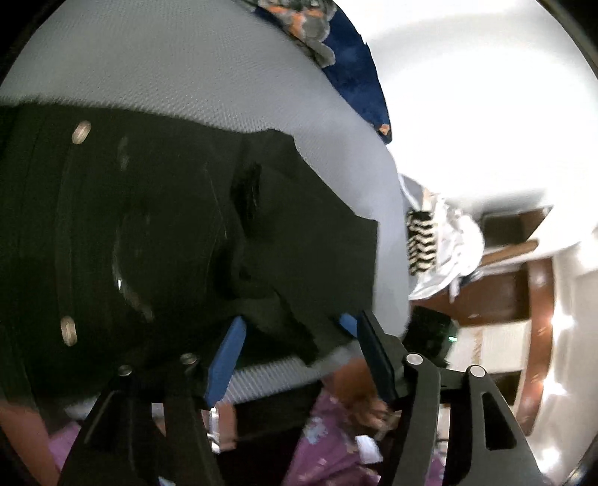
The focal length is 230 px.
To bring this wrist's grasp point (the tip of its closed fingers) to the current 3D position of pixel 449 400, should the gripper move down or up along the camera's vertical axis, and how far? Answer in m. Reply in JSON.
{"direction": "down", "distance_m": 0.023}

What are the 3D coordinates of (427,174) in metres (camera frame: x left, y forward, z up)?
(-0.593, 0.895, 0.358)

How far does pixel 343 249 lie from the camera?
1.028 feet

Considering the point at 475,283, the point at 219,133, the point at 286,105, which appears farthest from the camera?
the point at 475,283

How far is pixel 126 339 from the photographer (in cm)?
10.7

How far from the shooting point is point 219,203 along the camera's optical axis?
0.554ft

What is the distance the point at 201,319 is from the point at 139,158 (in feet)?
0.405

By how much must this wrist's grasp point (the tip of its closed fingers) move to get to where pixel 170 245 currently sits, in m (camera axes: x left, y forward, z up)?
(0.087, 0.008, 0.039)

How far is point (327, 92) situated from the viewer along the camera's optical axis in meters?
0.388

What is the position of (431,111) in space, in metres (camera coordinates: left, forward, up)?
(-0.426, 0.540, 0.453)

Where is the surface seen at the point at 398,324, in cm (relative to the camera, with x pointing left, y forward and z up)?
(-27.6, 56.8, -19.9)

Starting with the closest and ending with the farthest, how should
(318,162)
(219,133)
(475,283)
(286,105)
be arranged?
(219,133), (286,105), (318,162), (475,283)

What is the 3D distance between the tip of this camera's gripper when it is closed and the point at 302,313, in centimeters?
11.6

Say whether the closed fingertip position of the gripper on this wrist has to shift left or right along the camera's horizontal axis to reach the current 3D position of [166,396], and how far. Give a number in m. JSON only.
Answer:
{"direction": "left", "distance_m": 0.042}

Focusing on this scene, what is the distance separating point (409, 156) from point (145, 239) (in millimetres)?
947

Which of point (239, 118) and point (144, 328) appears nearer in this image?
point (144, 328)

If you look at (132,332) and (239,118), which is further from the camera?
(239,118)

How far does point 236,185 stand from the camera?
0.181 m

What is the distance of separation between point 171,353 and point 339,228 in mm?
253

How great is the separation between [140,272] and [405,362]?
0.152m

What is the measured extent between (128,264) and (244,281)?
0.097 metres

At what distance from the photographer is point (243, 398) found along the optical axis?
0.192 metres

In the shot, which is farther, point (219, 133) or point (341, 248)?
point (341, 248)

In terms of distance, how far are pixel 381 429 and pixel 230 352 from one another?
32.5cm

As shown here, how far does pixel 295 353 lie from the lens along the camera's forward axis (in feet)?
0.796

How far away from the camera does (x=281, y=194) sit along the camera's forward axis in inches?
8.95

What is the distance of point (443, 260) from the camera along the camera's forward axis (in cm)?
105.0
